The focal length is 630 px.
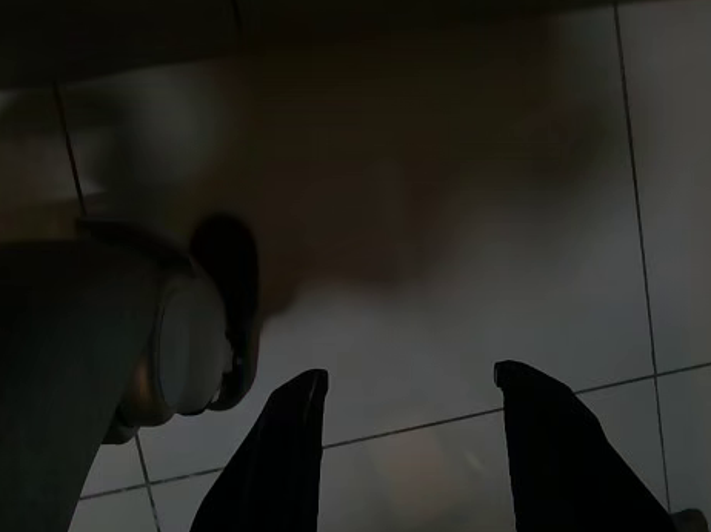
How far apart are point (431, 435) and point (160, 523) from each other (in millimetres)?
285

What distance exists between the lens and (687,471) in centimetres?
66.8

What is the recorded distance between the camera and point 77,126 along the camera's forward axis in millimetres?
562

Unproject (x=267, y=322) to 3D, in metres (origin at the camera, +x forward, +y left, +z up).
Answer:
(0.604, 0.086, -0.053)

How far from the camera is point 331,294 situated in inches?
23.90

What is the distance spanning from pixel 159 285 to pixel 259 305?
0.340 m

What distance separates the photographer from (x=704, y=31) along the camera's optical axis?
24.60 inches

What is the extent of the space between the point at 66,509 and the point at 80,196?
467 millimetres

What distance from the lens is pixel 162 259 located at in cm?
28.2

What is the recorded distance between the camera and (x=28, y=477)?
13.6 cm

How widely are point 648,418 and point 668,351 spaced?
76 mm

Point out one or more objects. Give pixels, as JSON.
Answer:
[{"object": "tiled floor", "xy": [485, 163]}]

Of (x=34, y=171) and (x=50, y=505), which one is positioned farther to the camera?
(x=34, y=171)

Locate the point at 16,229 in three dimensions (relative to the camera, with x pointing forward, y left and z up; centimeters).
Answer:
(56.6, 30.8, 3.3)

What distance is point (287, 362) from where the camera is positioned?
24.01 inches

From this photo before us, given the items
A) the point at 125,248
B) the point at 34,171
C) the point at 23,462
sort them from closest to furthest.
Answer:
the point at 23,462 → the point at 125,248 → the point at 34,171

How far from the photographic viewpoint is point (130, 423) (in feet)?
0.844
